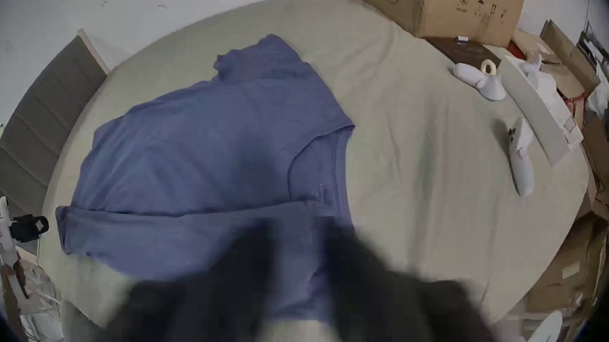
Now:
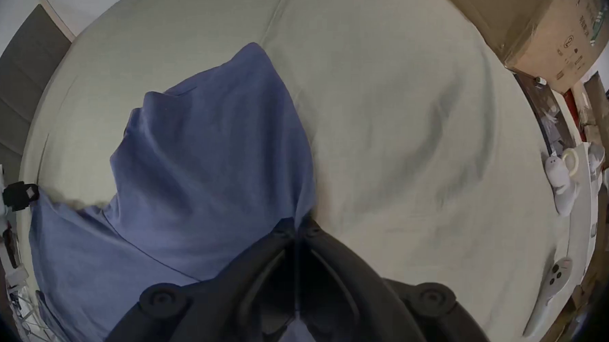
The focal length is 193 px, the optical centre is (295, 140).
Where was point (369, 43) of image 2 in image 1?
[318, 43]
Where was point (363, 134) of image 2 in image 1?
[313, 68]
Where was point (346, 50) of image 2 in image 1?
[308, 47]
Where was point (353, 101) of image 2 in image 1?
[310, 60]
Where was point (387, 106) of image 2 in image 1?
[324, 59]
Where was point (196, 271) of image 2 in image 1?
[248, 114]
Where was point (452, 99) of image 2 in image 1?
[359, 53]
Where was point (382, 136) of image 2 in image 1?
[321, 67]
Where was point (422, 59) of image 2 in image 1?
[345, 43]
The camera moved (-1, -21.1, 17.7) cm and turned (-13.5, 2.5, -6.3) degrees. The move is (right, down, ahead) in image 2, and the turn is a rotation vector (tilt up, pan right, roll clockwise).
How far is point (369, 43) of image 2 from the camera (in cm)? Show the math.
Same point in image 1: (318, 43)
Lens distortion: too large to triangulate
Depth by eye ≈ 17.7 cm
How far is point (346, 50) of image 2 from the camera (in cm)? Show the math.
Same point in image 1: (308, 47)
Lens distortion: too large to triangulate
Depth by eye ≈ 17.3 cm
